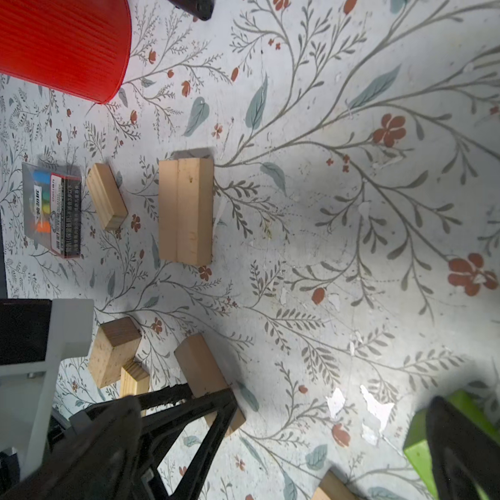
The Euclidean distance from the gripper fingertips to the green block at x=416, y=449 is 7.1 cm.
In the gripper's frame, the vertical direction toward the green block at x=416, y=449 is down.
